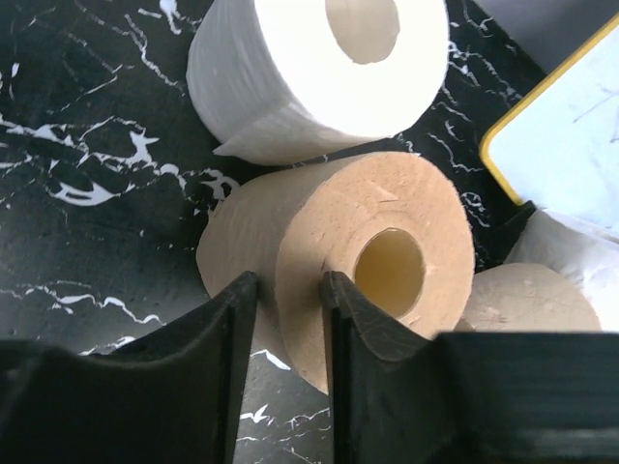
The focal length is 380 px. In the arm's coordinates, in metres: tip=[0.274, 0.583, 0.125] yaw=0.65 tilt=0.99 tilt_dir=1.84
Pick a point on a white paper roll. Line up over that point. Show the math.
White paper roll: at (576, 248)
Going straight down, the gripper lands at: (289, 278)
Gap right in the picture ≈ 0.255 m
Gap up in the picture ≈ 0.008 m
Picture right, in the arm's axes = (cos(yaw), sin(yaw)) = (cos(0.65), sin(0.65)) = (0.796, 0.605)
Picture up, in the arm's axes = (-sin(yaw), cos(yaw)) = (-0.605, 0.796)
Move = gap right * picture right + gap up * picture up = 0.255 * (0.796, 0.605) + 0.008 * (-0.605, 0.796) = (0.198, 0.161) m
Goal = tip + move = (0.274, 0.583) + (0.198, 0.161) = (0.472, 0.744) m
Distance to move = sqrt(0.198^2 + 0.161^2) = 0.255 m
Lined up already (within 0.02 m)? 0.255 >= 0.02, so no
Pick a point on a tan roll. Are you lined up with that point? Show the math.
Tan roll: at (379, 217)
Going straight down, the gripper lands at: (289, 278)
Gap right in the picture ≈ 0.038 m
Gap up in the picture ≈ 0.024 m
Picture right, in the arm's axes = (cos(yaw), sin(yaw)) = (cos(0.65), sin(0.65)) = (0.796, 0.605)
Picture up, in the arm's axes = (-sin(yaw), cos(yaw)) = (-0.605, 0.796)
Move = gap right * picture right + gap up * picture up = 0.038 * (0.796, 0.605) + 0.024 * (-0.605, 0.796) = (0.016, 0.042) m
Goal = tip + move = (0.274, 0.583) + (0.016, 0.042) = (0.290, 0.625) m
Distance to move = sqrt(0.016^2 + 0.042^2) = 0.045 m
Lined up (within 0.02 m)? 0.045 >= 0.02, so no
